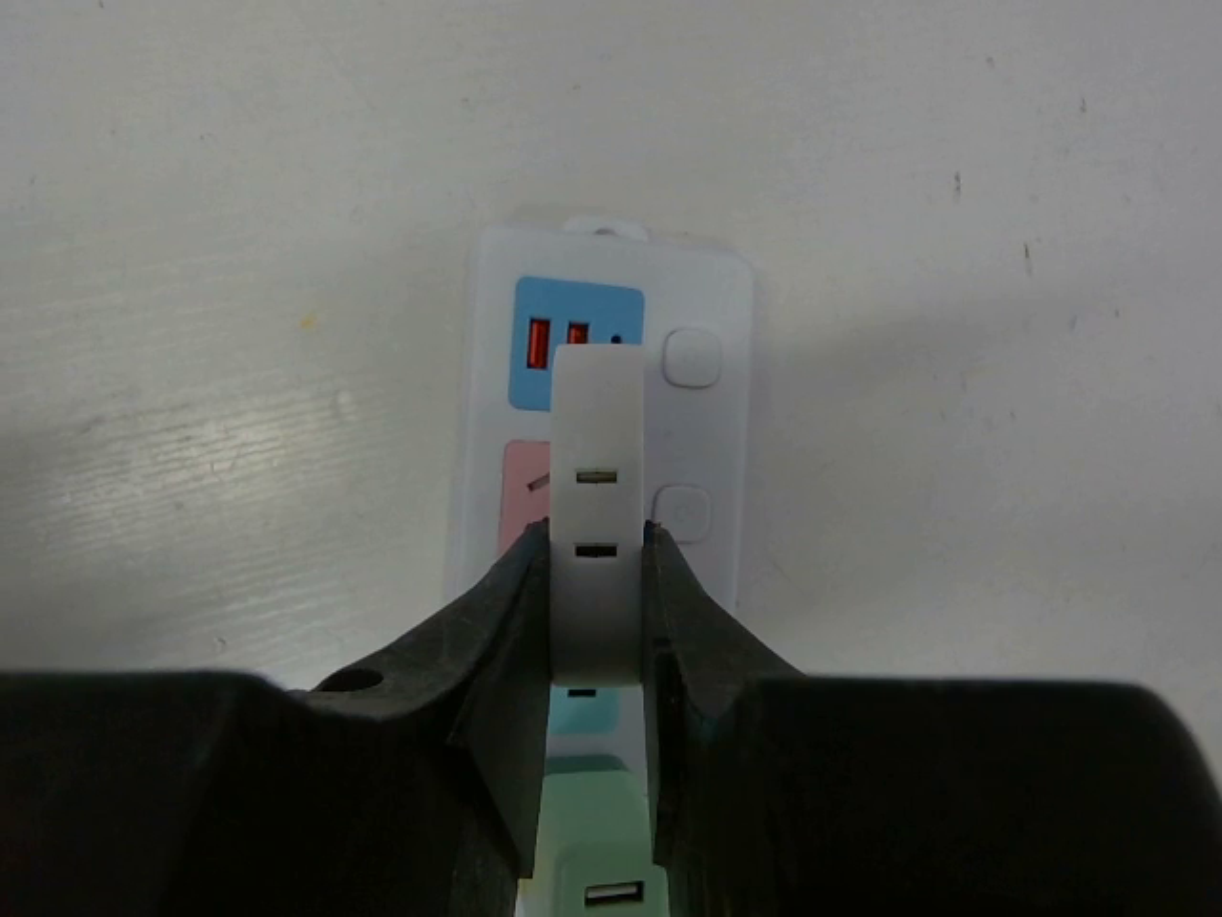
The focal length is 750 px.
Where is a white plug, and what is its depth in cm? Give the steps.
Location: (598, 411)
Edges: (597, 344), (597, 686)
Apparent size = 686 − 344 = 342 px
Real size ≈ 5.9 cm
Depth = focal length × real size ÷ apparent size = 750 × 5.9 ÷ 342 = 12.9 cm
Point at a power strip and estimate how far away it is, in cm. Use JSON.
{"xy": [705, 449], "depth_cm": 19.9}
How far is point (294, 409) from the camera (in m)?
0.204
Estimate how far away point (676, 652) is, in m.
0.087
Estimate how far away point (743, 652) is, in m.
0.087
